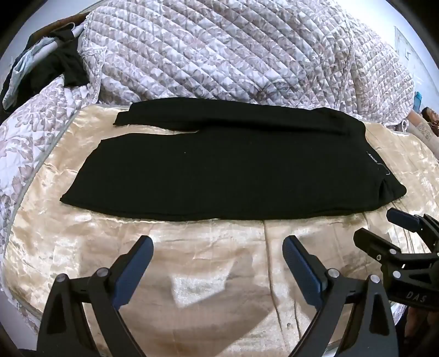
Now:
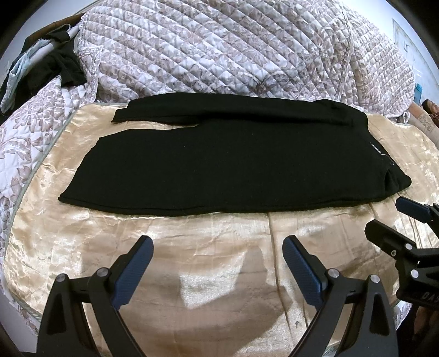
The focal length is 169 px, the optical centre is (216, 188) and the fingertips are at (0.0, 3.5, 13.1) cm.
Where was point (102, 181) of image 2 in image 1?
[104, 184]
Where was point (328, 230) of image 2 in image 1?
[320, 238]
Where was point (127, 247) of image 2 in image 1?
[128, 248]
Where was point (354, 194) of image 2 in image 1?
[347, 203]
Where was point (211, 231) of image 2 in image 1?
[209, 236]
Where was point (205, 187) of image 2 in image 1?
[204, 194]
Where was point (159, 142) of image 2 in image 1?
[161, 147]
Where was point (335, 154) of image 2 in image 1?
[331, 164]
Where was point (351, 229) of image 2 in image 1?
[343, 238]
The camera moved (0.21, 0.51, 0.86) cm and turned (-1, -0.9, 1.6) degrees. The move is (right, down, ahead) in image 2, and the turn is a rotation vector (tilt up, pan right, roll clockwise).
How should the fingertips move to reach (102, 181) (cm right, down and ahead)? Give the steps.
Match in image 1: (104, 184)
Lens distortion: too large to triangulate
Estimated depth ≈ 19.3 cm
Right of the camera ≈ -15.6 cm
Down from the camera ≈ -1.0 cm
From the fingertips = (right, down, depth) − fingertips = (-15.6, -1.0, 19.3) − (0.0, 3.5, 13.1) = (-15.6, -4.5, 6.2) cm
Between the fingers? no
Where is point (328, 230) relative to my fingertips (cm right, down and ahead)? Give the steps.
Match in image 1: (320, 238)
Lens distortion: too large to triangulate
Estimated depth ≈ 14.1 cm
Right of the camera ≈ 11.3 cm
Down from the camera ≈ 4.2 cm
From the fingertips = (right, down, depth) − fingertips = (11.3, 4.2, 14.1) − (0.0, 3.5, 13.1) = (11.3, 0.7, 1.0) cm
Between the fingers? no
